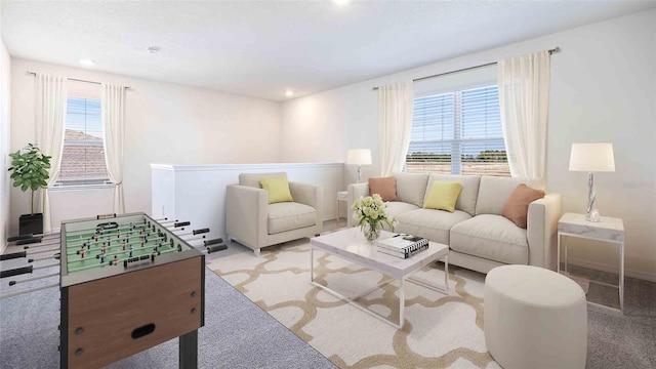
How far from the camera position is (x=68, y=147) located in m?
4.21

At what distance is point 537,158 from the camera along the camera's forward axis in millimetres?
3197

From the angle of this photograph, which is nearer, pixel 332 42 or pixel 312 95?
pixel 332 42

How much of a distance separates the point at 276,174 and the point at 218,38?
1743 millimetres

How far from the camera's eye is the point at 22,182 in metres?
3.50

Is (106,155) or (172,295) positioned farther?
(106,155)

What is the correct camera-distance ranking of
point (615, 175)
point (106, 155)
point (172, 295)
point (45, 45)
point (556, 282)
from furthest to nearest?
point (106, 155)
point (45, 45)
point (615, 175)
point (556, 282)
point (172, 295)

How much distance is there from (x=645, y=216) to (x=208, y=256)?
14.1 feet

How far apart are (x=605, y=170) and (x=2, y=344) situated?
432 centimetres

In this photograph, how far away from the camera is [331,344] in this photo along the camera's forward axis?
1.76m

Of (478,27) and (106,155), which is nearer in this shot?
(478,27)

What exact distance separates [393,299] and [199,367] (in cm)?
140

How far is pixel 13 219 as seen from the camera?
384 cm

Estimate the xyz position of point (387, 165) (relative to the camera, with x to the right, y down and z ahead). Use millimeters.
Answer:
(915, -289, 4488)

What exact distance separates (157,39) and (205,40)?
0.51m

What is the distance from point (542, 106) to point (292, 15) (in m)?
2.75

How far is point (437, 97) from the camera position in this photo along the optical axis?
13.5 feet

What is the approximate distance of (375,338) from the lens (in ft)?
5.94

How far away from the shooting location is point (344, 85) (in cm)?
519

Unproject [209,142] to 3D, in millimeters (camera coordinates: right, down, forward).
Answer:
(-2230, -782, 5543)

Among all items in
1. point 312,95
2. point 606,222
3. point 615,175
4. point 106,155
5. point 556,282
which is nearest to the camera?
point 556,282

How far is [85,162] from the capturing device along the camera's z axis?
4344 mm

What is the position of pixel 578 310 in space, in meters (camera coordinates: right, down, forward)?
(1.23, 0.62, 1.45)
